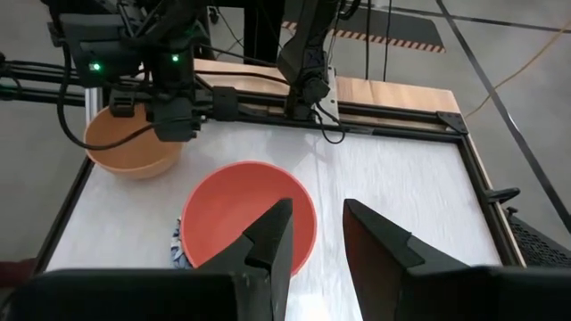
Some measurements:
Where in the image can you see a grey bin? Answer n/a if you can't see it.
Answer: n/a
Depth of the red bowl @ 248,214 from the viewer? Answer n/a if you can't see it.
Answer: Around 400 millimeters.
The point at 159,16: less than 200 millimeters from camera?
Answer: No.
Need depth of the point at 551,70 from the camera.
Answer: The point at 551,70 sits about 2590 millimeters away.
